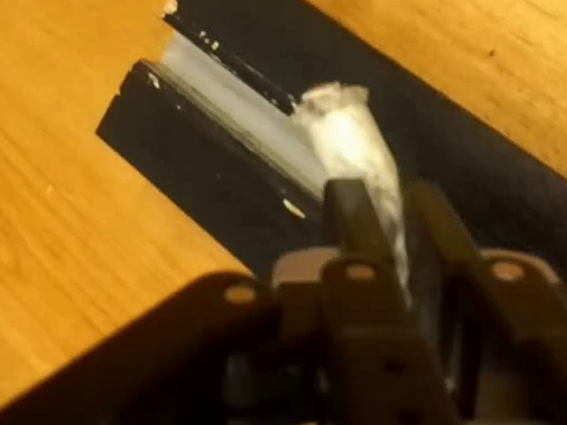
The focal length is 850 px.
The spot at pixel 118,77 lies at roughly 12.7 in from the camera.
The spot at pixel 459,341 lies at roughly 5.3 in from the camera.
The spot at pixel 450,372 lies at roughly 5.4 in from the camera.
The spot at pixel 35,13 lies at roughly 13.3 in from the camera.
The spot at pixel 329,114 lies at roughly 6.5 in from the camera.
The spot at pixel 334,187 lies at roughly 6.5 in from the camera.
